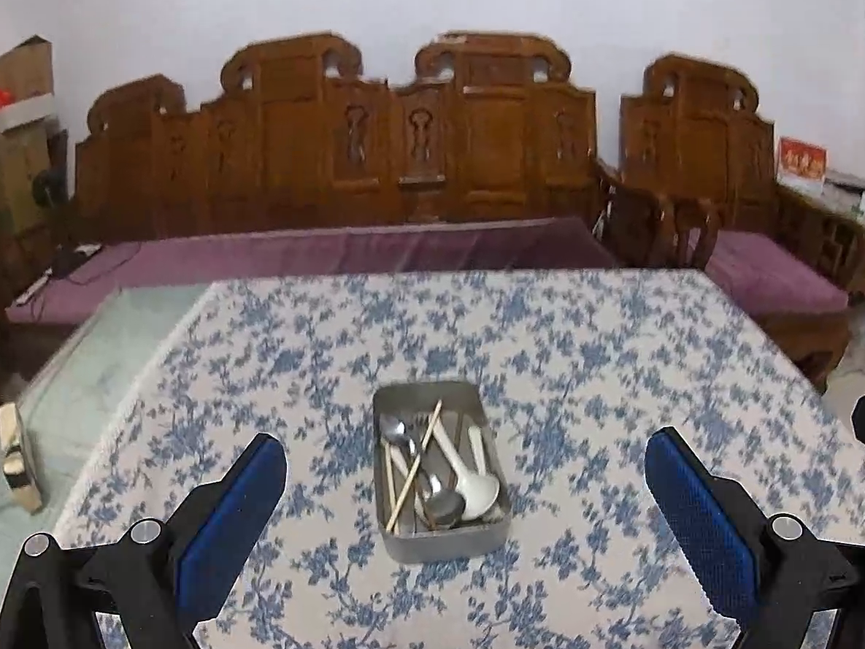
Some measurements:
**Question:** Quick one: the white spoon at 481,489 or the blue floral cloth, which is farther out from the camera?
**Answer:** the white spoon

**Question:** What's the minimum gripper opening that fits around the metal tray?
**Answer:** 13.5 centimeters

**Question:** What's the 3D distance the metal tray at 416,545 to the white spoon at 481,489?
**Answer:** 9.5 centimeters

**Question:** How much distance separates the camera from the metal tray?
**Answer:** 35.2 centimeters

